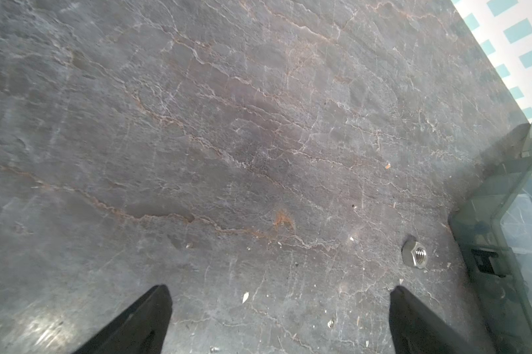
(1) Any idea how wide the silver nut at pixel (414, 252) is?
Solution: Probably around 29 mm.
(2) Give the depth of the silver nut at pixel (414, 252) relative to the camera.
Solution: 227 mm or so.
